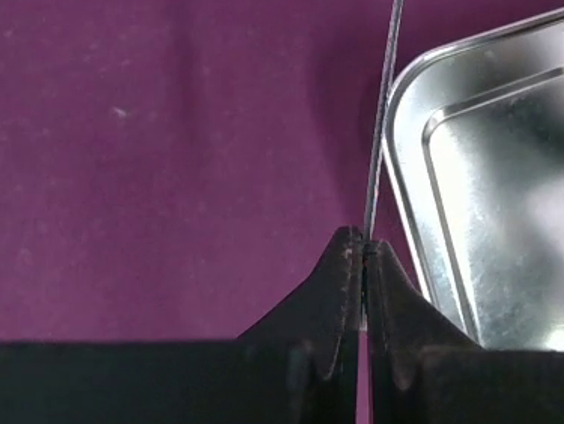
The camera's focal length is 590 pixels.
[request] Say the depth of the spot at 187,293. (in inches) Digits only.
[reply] 9.8
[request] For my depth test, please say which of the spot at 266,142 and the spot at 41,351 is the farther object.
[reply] spot at 266,142
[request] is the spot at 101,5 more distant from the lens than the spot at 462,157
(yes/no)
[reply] No.
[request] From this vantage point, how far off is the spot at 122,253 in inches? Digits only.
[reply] 9.4
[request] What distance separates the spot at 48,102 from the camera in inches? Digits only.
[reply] 8.6
